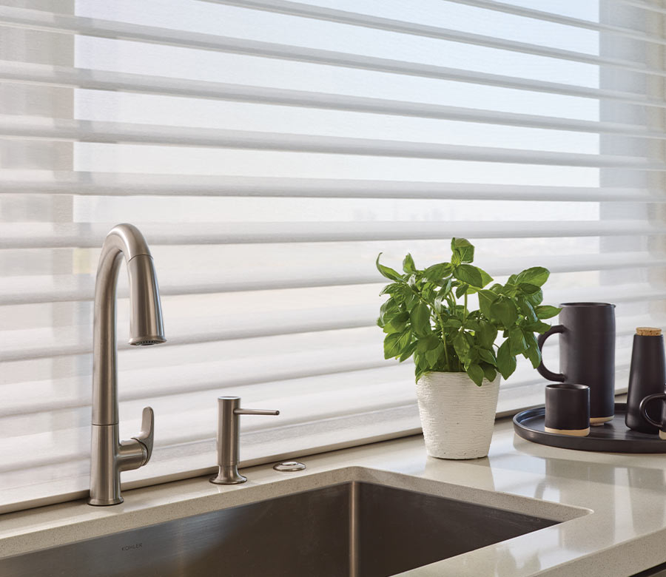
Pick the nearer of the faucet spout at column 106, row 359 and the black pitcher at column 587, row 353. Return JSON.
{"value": "faucet spout"}
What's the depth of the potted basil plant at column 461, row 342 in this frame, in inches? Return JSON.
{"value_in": 78.3}
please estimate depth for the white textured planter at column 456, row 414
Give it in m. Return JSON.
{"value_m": 2.006}
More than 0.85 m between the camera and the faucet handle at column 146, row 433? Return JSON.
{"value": true}
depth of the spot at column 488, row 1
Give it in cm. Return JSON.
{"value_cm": 231.2}
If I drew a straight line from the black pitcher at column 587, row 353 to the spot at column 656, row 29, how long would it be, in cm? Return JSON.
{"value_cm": 79.1}
